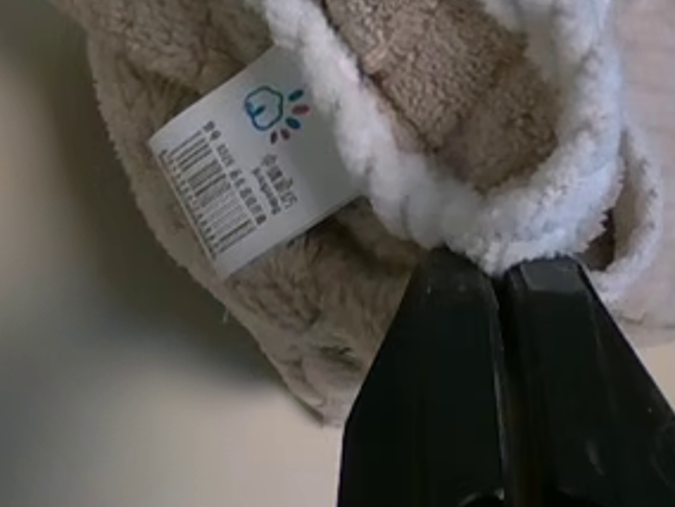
Identify the one closer to the camera: the surface at column 143, row 415 or the small white tag @ column 253, row 160.
Answer:
the small white tag @ column 253, row 160
Identify the one closer to the camera: the surface at column 609, row 82 or the surface at column 222, row 496.
Answer:
the surface at column 609, row 82
Identify the one closer to the camera: the surface at column 514, row 67 or the surface at column 298, row 412.
Answer:
the surface at column 514, row 67
Identify the one closer to the camera: the surface at column 310, row 13 or the surface at column 322, row 439.
Answer:
the surface at column 310, row 13
How distant is the small white tag @ column 253, row 160 from the surface at column 143, row 415?
Answer:
3.6 inches
If you stretched a string from the surface at column 222, row 496 straight to the surface at column 514, row 67, how long would it be?
Answer:
5.1 inches
